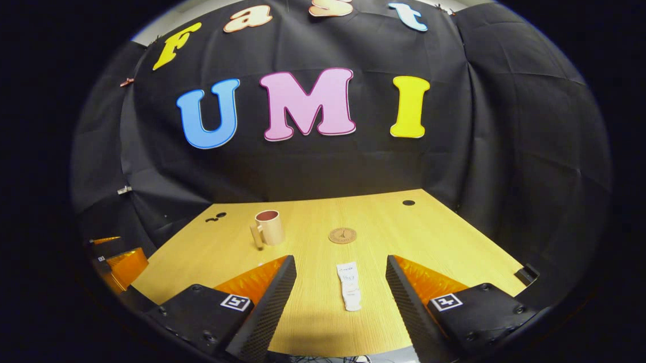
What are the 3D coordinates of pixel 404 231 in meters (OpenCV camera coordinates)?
(0.255, 0.181, 0.523)

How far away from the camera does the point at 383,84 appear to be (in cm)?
60.7

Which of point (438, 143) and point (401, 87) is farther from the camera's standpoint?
point (438, 143)

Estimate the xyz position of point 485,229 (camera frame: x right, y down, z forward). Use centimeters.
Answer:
(74.4, 26.1, 57.4)

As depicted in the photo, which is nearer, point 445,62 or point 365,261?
point 365,261

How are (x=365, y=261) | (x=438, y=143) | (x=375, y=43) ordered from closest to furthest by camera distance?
1. (x=365, y=261)
2. (x=375, y=43)
3. (x=438, y=143)

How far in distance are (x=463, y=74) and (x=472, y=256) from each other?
35.51 inches

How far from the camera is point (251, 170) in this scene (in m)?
0.77

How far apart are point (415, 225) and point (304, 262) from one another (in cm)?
37.5

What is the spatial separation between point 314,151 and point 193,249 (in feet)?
2.08

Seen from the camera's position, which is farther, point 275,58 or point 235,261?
point 275,58

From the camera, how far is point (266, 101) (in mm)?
619

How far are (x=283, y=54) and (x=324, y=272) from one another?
32.47 inches

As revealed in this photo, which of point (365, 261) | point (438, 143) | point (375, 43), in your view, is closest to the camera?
point (365, 261)

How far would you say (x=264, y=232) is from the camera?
1.669 ft

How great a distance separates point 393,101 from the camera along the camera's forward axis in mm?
640

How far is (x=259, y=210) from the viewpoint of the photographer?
0.79 meters

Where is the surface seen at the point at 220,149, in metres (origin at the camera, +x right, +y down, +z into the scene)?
(-0.444, -0.152, 0.698)

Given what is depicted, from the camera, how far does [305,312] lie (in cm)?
27.5

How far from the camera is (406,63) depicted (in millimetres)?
555

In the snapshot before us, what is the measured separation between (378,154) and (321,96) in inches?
14.22

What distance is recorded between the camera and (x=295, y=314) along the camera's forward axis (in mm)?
270

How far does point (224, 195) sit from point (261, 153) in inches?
13.21
